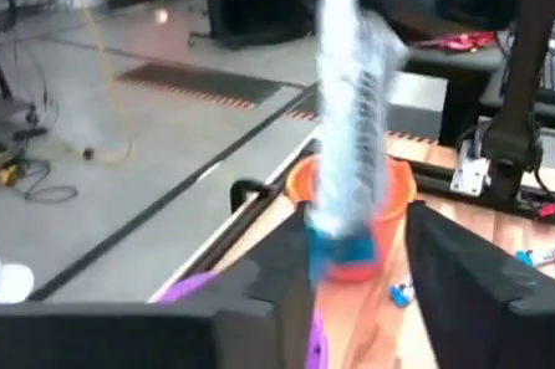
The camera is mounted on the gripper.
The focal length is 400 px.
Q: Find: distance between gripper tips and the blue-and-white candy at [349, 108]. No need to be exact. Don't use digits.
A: three centimetres
